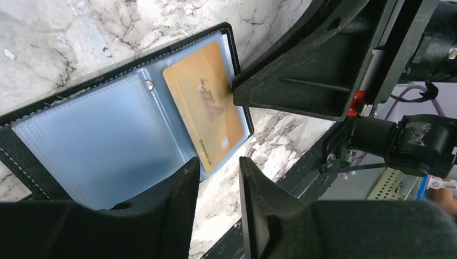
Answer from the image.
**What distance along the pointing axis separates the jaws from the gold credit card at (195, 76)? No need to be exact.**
Looks like 5 cm.

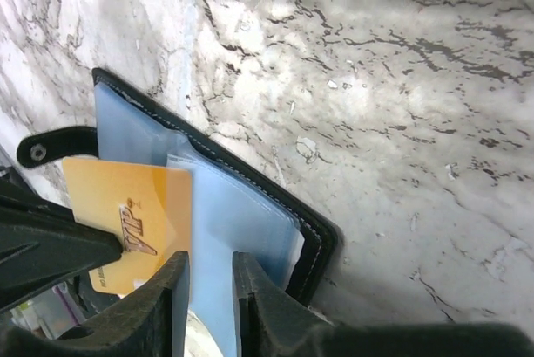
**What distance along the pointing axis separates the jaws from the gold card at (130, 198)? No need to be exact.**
Looks like 3 cm.

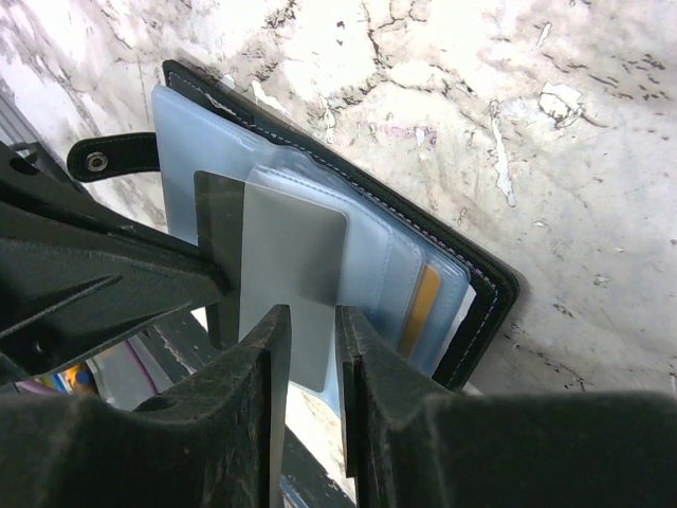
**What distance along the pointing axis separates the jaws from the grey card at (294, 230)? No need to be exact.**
Looks like 2 cm.

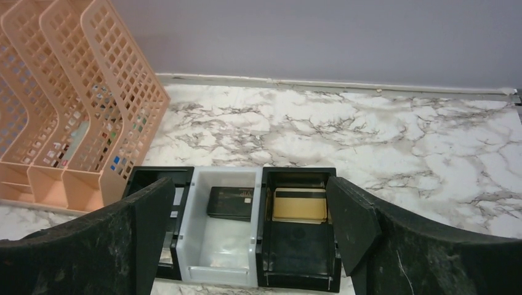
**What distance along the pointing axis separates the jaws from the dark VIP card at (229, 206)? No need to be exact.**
Looks like 15 cm.

